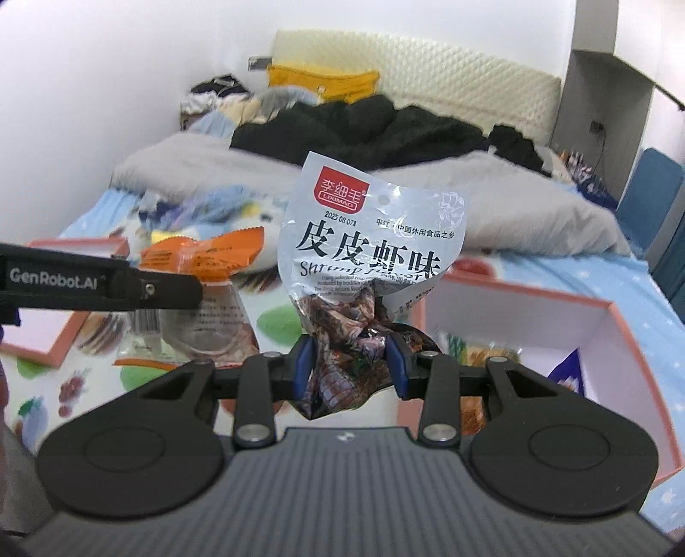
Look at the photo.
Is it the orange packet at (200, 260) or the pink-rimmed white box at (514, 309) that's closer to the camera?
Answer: The orange packet.
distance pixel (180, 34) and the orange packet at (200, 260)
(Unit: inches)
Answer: 77.3 inches.
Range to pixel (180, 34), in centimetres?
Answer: 129.3 centimetres.
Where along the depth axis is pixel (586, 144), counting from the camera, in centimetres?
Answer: 158.0 centimetres.
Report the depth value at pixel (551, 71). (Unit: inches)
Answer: 56.4 inches.
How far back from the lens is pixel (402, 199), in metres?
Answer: 0.187 metres.
